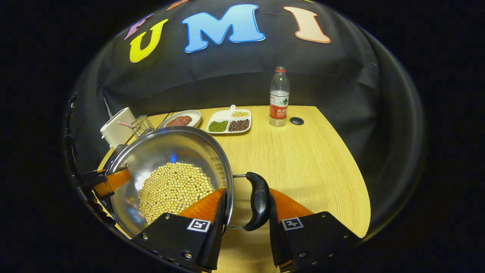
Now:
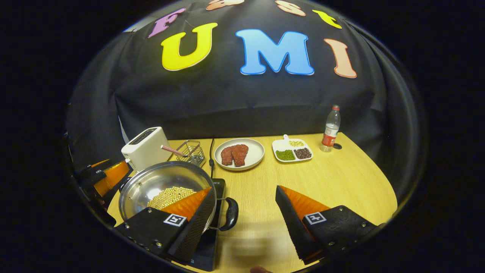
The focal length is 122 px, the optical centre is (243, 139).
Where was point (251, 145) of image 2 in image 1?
[194, 116]
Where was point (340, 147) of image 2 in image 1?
[301, 122]
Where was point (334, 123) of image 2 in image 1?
[279, 89]
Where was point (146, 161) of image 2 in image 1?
[117, 136]
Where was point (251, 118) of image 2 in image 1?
[198, 91]
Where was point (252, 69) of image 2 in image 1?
[195, 47]
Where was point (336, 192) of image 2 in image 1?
hidden
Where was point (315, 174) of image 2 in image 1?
[240, 150]
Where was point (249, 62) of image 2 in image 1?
[192, 41]
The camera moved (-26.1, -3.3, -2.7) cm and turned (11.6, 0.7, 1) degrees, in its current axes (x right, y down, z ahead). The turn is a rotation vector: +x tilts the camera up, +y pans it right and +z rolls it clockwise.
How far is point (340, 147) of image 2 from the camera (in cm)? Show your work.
In image 1: (301, 122)
Lens distortion: too large to triangulate
Estimated depth ~ 45.2 cm
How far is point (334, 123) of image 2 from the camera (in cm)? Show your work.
In image 1: (279, 89)
Lens distortion: too large to triangulate
Estimated depth ~ 38.0 cm
